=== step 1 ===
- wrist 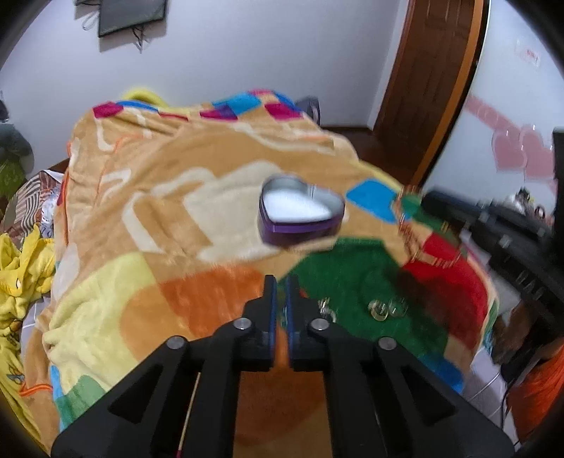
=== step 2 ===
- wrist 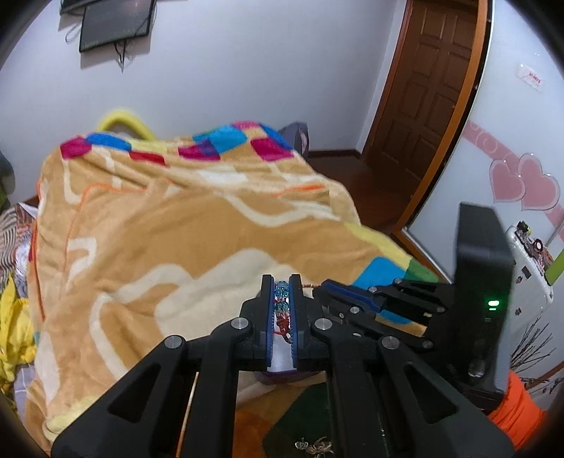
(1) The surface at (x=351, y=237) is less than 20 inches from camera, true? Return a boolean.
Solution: True
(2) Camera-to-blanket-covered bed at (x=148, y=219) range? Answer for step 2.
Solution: 9.5 inches.
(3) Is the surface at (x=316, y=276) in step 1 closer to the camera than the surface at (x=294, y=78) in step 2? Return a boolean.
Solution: True
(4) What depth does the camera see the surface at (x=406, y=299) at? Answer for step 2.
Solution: 5.7 inches.
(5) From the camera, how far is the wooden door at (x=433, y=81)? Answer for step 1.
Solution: 44.5 inches.
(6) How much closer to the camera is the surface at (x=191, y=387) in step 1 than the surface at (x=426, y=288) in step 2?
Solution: 3.8 inches.
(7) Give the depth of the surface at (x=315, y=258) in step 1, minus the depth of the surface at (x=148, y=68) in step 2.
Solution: -20.5 inches.
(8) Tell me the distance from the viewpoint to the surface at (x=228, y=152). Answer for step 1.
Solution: 12.3 inches.
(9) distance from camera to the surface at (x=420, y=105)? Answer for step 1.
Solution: 53.4 inches.
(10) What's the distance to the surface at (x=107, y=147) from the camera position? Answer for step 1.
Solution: 14.4 inches.
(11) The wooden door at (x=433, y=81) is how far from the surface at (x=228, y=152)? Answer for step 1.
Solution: 74.0 inches.
